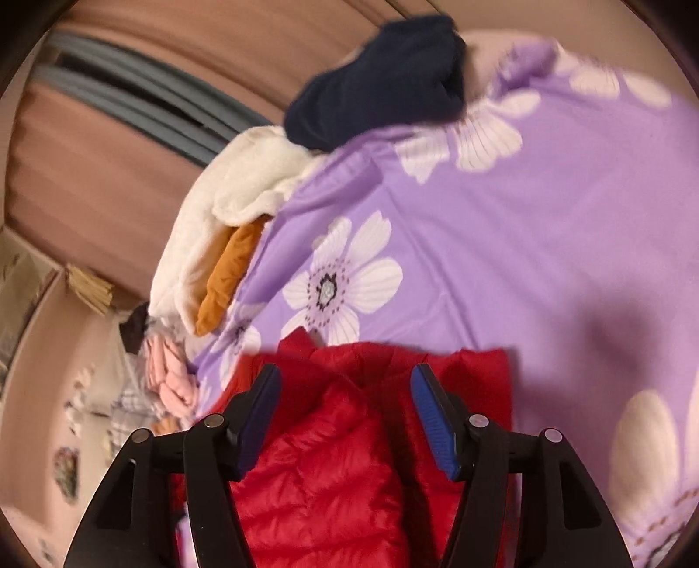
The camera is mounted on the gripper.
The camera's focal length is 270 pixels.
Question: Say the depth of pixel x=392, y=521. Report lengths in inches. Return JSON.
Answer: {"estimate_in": 3.8}

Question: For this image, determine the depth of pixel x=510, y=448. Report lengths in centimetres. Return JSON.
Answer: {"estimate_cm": 6.4}

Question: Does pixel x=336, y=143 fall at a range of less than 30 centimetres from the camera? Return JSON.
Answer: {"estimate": false}

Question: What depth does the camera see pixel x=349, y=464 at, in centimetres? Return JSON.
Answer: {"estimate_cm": 12.7}

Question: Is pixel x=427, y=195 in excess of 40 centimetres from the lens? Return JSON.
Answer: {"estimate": false}

